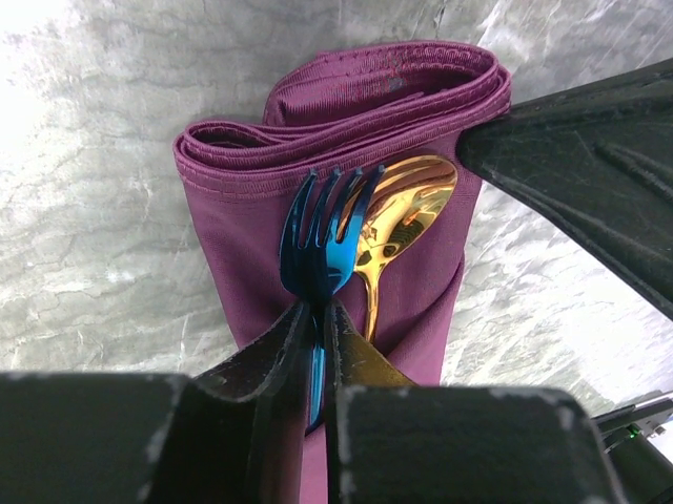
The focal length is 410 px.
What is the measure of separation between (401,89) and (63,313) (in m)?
0.12

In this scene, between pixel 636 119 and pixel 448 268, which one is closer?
pixel 636 119

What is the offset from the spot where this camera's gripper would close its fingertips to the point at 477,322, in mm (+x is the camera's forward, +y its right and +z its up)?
(66, 81, -18)

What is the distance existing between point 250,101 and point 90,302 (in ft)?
0.26

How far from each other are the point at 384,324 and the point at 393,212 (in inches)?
2.14

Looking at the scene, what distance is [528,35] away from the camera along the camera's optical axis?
0.13 meters

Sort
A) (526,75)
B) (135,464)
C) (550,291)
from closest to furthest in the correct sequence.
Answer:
(135,464)
(526,75)
(550,291)

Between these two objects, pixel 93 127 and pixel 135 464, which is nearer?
pixel 135 464

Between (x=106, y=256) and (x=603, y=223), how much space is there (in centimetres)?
13.6

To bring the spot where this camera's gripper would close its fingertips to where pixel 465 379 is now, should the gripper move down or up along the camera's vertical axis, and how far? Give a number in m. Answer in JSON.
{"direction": "down", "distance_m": 0.058}

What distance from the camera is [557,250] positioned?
204mm

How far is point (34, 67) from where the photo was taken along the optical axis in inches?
3.46

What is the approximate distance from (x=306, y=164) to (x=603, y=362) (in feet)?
1.07

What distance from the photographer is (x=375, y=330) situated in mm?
162

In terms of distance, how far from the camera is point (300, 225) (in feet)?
0.37

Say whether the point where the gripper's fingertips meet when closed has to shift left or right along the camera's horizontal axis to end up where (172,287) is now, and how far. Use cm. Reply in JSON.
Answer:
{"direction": "left", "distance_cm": 4.6}

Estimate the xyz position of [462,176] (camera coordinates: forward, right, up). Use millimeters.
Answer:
(132, 41, 25)

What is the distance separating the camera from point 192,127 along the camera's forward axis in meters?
0.10

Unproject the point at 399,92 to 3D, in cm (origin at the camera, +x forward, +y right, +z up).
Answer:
(11.3, 1.8, 4.5)

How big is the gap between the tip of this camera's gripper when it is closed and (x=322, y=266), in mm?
29

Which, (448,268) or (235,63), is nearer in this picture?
(235,63)

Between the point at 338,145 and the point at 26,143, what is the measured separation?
73 mm

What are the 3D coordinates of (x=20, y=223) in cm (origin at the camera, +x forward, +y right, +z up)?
(10.4, -8.1, 0.8)

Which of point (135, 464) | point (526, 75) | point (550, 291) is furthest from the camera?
point (550, 291)

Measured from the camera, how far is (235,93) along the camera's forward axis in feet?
0.35

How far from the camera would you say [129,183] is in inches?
4.30

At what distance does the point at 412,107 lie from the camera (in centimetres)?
10.3
